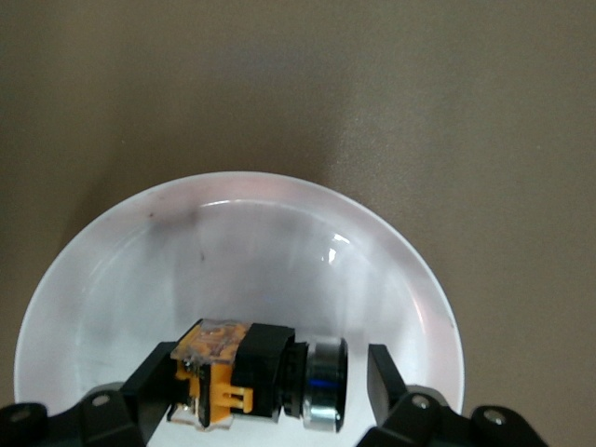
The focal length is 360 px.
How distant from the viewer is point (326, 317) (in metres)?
0.163

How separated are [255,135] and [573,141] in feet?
0.466

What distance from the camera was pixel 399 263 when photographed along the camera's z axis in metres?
0.153

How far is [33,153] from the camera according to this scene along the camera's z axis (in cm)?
15.2

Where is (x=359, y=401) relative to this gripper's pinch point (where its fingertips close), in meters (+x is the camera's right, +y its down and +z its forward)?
(0.039, 0.023, 0.005)

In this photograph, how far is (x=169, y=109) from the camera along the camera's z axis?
0.152 m

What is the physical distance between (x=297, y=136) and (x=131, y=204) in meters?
0.073

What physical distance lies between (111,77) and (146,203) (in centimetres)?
5.6

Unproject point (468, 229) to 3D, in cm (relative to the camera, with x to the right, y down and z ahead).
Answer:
(7.7, 0.2, 16.4)

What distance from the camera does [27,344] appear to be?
0.144 metres

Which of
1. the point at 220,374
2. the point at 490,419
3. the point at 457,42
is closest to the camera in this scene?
the point at 490,419

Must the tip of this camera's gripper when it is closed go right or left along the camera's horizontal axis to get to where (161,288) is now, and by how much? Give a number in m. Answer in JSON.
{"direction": "left", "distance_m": 0.050}

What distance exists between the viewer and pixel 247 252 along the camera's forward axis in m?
0.157

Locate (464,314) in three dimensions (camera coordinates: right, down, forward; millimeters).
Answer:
(78, 42, 170)

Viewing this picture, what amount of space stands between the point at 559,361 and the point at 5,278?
10.35 inches

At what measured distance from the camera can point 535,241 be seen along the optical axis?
0.166 m

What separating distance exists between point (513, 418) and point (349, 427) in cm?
9.2

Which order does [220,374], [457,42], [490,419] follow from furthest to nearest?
[457,42]
[220,374]
[490,419]

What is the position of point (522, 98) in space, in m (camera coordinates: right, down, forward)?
(0.098, -0.056, 0.157)

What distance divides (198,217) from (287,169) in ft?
0.141

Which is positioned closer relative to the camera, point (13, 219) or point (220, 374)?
point (220, 374)

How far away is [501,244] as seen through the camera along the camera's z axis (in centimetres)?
16.6

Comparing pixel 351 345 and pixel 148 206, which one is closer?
pixel 148 206

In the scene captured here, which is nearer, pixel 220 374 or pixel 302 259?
pixel 220 374

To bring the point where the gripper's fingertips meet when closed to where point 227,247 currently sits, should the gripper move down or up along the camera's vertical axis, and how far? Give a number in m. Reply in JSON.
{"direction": "up", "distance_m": 0.050}

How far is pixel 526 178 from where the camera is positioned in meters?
0.162

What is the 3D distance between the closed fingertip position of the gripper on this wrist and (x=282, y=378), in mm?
30
